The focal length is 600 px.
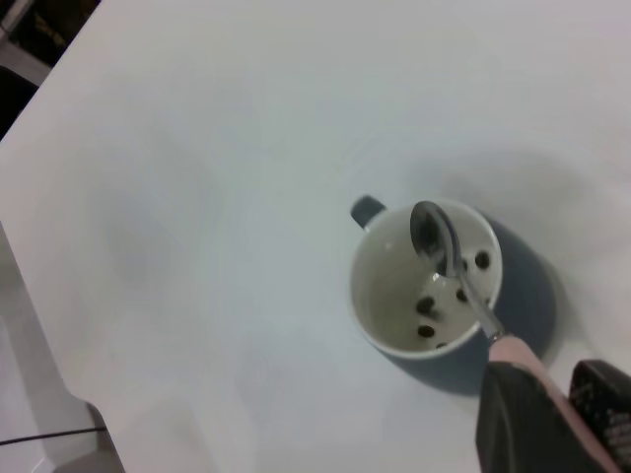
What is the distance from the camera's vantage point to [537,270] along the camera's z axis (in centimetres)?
34.0

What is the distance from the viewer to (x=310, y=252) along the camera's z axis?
43.5 centimetres

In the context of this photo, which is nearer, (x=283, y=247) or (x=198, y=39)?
(x=283, y=247)

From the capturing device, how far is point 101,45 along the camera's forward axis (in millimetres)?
697

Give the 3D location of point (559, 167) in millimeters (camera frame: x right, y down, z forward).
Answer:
(145, -44, 352)

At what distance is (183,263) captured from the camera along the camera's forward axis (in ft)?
1.657

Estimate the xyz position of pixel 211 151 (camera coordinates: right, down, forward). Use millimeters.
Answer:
(-87, -80, 532)

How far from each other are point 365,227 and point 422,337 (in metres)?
0.113

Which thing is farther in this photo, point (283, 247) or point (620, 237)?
point (283, 247)

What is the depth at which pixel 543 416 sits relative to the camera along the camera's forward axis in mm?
100

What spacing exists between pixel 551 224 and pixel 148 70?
17.66 inches

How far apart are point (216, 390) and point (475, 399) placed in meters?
0.193

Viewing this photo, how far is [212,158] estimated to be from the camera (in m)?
0.528

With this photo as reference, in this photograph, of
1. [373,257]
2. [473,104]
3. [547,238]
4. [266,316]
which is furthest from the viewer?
[266,316]

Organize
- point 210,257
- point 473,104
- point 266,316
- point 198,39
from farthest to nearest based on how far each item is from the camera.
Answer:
point 198,39 > point 210,257 > point 266,316 > point 473,104

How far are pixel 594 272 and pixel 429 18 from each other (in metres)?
0.223

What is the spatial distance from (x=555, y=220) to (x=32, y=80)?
1036 millimetres

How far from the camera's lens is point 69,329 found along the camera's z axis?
1.845 ft

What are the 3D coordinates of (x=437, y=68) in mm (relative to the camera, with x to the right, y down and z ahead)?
(89, -121, 422)

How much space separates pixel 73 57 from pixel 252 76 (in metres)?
0.313

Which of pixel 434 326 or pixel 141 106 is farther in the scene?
pixel 141 106

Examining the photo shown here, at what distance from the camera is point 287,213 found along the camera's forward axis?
459 mm

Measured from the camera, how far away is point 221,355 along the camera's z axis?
1.478 feet
